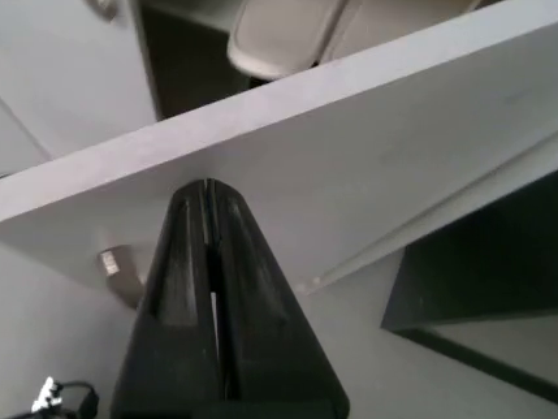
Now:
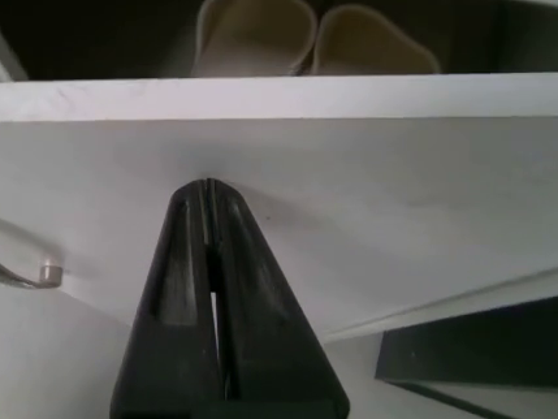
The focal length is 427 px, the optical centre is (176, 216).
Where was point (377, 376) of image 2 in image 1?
[382, 328]
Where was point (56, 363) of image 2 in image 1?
[77, 292]
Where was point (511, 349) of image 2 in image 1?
[517, 281]
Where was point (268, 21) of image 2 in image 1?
out of view
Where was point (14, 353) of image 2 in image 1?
[39, 280]
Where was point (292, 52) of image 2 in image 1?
out of view
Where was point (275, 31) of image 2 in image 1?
out of view
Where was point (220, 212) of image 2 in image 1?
on the gripper
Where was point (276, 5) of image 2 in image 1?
out of view
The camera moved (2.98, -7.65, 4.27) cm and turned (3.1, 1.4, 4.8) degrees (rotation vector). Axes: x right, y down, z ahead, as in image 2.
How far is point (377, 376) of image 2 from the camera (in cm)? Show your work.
Match in image 1: (382, 328)
Lens distortion: small
Without the rotation = (382, 328) rotated by (-3.1, -1.4, -4.8) degrees = (382, 334)
Parallax in y = 334 - 376 = -42 px
Pixels from centre = 334 - 216 = 118 px
Depth = (focal length × move down - pixels from centre × move ahead) / parallax = (427 × (-7.65) - 118 × 4.27) / (-42) = (-3266.55 - 503.86) / (-42) = -3770.41 / (-42) = 89.8 cm
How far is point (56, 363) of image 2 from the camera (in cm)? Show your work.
Match in image 1: (77, 292)
Lens distortion: small
Without the rotation = (77, 292) rotated by (-3.1, -1.4, -4.8) degrees = (73, 325)
Parallax in y = 325 - 363 = -38 px
Pixels from centre = 325 - 216 = 109 px
Depth = (focal length × move down - pixels from centre × move ahead) / parallax = (427 × (-7.65) - 109 × 4.27) / (-38) = (-3266.55 - 465.43) / (-38) = -3731.98 / (-38) = 98.2 cm
